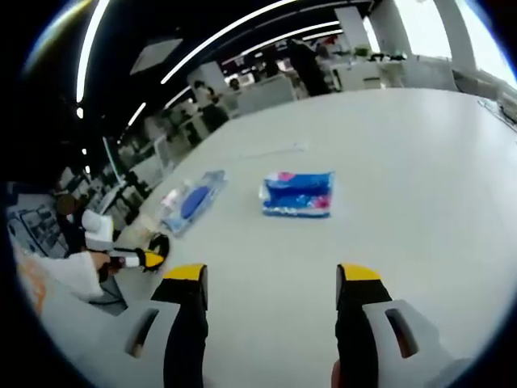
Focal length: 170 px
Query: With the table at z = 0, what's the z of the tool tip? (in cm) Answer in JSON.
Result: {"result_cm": 10.0}
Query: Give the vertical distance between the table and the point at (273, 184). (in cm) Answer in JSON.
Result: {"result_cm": 3.1}
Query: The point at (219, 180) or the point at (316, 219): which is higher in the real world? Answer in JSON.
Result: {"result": "point at (219, 180)"}
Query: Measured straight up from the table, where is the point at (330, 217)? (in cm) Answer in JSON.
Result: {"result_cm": 0.0}
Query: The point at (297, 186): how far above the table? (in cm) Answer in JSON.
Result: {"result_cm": 2.6}
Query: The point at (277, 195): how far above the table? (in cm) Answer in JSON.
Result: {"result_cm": 1.6}
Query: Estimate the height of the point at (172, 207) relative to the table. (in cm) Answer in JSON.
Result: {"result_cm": 2.3}
